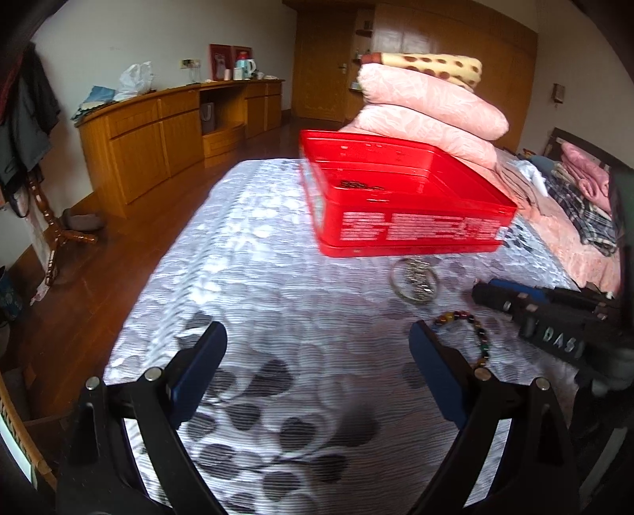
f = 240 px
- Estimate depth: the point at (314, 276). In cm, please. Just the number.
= 20.6
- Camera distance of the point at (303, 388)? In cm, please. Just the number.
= 13.3
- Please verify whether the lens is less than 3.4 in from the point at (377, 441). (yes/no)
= no
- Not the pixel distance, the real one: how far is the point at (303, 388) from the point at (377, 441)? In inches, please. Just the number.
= 2.2
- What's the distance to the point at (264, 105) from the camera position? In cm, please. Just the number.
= 215.2
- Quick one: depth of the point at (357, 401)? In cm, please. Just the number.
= 12.8
